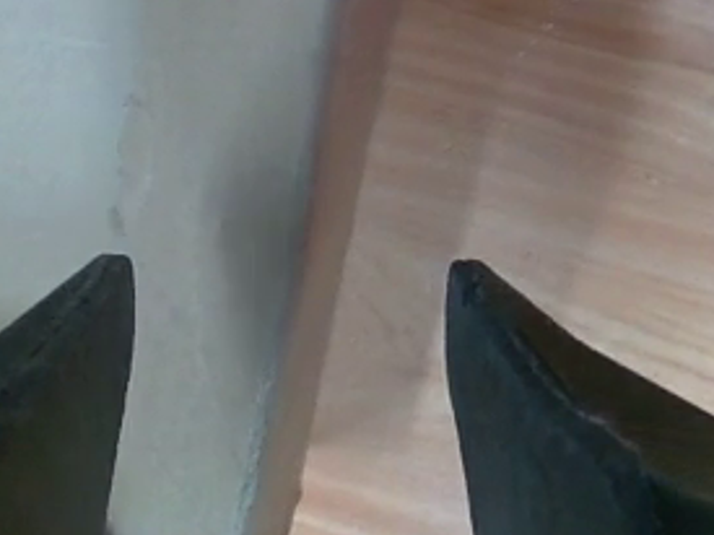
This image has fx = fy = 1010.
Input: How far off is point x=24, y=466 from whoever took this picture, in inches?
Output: 3.7
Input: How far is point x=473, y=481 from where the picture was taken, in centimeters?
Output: 13.8
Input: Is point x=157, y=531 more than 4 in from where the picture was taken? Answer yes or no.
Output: yes
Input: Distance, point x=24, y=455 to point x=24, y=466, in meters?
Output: 0.001
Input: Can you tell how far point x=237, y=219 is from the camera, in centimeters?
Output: 15.9
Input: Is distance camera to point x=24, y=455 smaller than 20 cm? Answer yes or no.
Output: yes
